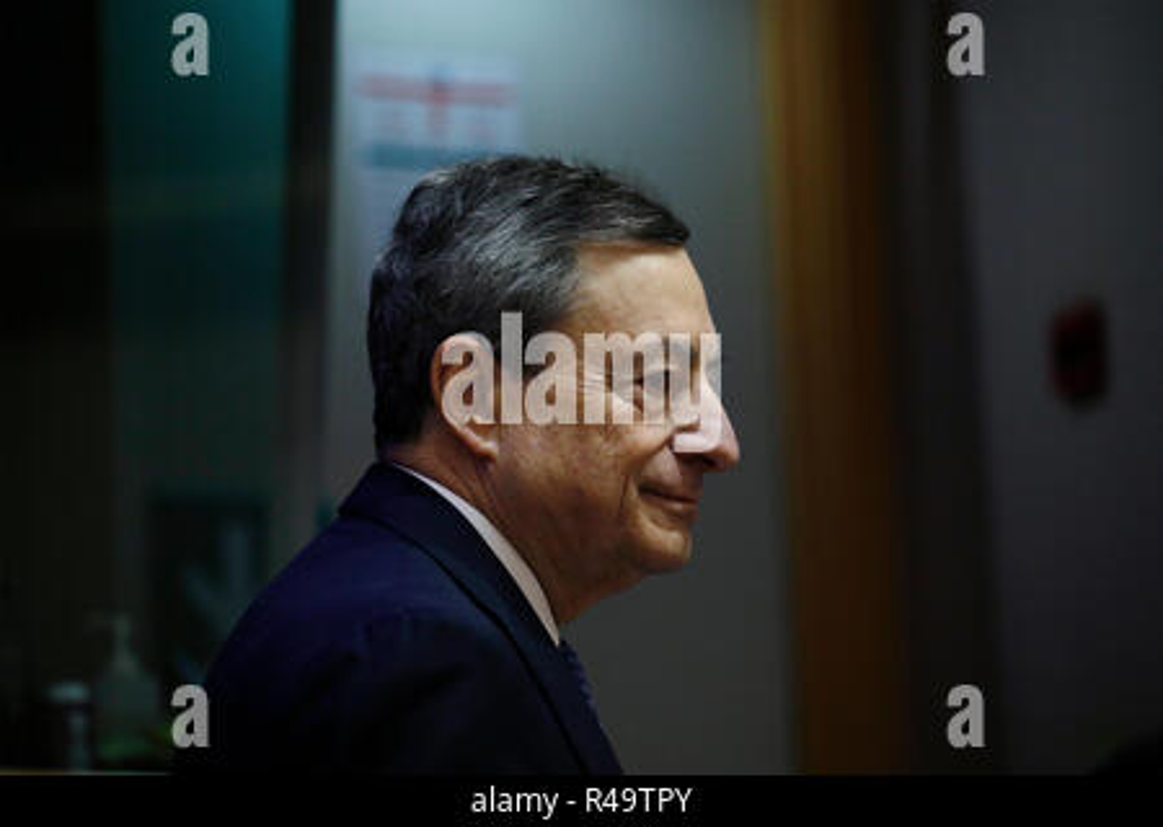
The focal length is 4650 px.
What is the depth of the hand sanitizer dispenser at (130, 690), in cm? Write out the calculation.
Opposite edges: (123, 614), (128, 763)
Actual size ≈ 10.2 cm
Apparent size = sqrt((128 - 123)^2 + (763 - 614)^2) = 149 px
Distance = focal length * actual size / apparent size = 4650 * 10.2 / 149 = 318.3 cm
